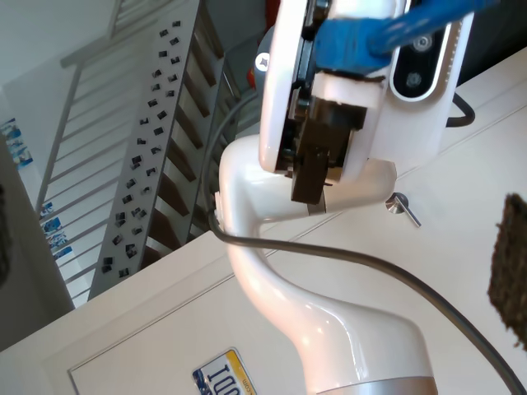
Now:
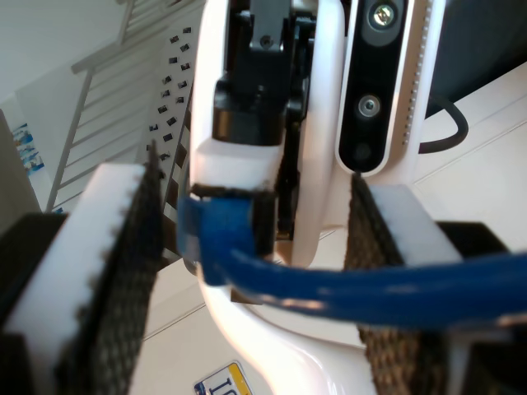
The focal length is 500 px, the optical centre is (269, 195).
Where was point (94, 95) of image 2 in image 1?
[83, 89]
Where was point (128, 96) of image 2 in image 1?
[118, 90]
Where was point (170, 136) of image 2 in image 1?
[160, 129]
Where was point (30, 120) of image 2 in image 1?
[19, 115]
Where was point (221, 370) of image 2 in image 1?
[219, 357]
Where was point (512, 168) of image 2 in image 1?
[500, 158]
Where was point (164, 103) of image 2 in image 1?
[154, 97]
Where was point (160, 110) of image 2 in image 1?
[150, 104]
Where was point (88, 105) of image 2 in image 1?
[77, 100]
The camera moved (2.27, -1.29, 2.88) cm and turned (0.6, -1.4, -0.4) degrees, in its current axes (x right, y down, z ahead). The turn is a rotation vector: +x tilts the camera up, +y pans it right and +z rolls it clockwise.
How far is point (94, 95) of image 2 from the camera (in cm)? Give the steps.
Same point in image 1: (83, 89)
Lens distortion: small
With the camera's turn undone = (83, 89) rotated by (-0.6, 1.4, 0.4) degrees = (98, 94)
Parallax in x = 98 - 94 = 4 px, too small to triangulate
Depth by eye: about 354.4 cm
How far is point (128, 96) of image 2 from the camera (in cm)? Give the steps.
Same point in image 1: (118, 90)
Lens distortion: small
With the camera's turn undone = (118, 90) rotated by (-0.6, 1.4, 0.4) degrees = (132, 95)
Parallax in x = 132 - 128 = 4 px, too small to triangulate
Depth by eye: about 348.7 cm
